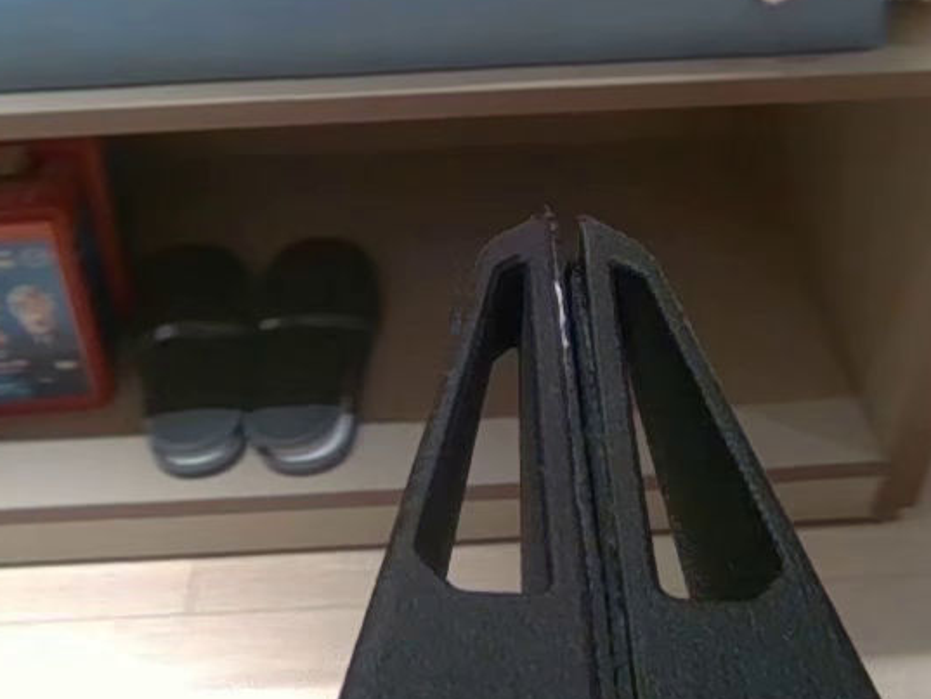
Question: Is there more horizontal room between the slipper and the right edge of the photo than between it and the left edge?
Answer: yes

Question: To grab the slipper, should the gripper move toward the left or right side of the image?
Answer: left

